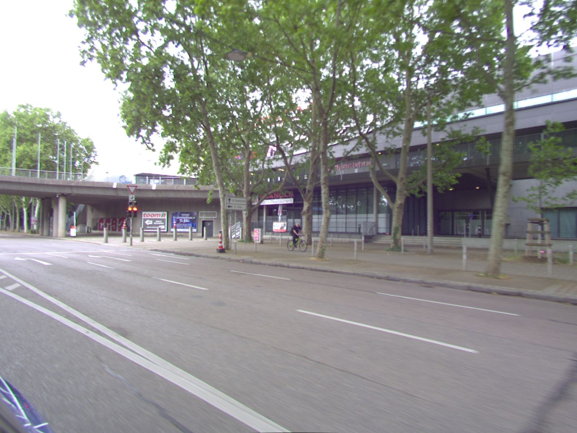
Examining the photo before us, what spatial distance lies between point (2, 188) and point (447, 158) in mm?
46157

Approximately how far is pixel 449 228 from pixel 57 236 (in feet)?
150

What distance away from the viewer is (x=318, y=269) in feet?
47.8

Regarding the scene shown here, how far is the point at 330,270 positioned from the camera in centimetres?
1421

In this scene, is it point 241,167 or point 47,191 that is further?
point 47,191

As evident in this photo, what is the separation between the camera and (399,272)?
13338 mm

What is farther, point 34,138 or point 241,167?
point 34,138

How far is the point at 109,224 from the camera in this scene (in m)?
57.4

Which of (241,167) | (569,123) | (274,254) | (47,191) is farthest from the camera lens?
(47,191)

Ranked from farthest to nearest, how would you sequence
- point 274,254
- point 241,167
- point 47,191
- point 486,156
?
point 47,191, point 241,167, point 486,156, point 274,254

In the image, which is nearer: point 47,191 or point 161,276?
point 161,276

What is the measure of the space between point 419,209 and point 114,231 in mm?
44345

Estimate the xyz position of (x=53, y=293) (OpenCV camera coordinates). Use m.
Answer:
(-5.45, 1.74, 8.50)

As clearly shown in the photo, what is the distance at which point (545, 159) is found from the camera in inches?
639

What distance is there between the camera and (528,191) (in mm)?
31999

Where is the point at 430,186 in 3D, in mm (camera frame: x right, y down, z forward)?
(8713, -1781, 21798)

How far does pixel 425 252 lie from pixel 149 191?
1308 inches

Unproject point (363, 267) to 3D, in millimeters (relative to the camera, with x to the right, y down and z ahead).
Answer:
(3165, 2080, 14992)

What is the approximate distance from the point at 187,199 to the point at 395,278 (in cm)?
3628

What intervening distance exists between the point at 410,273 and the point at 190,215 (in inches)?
1539

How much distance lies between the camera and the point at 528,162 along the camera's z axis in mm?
21795

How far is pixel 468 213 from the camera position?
35781 mm

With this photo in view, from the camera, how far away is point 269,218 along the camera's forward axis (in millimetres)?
49227
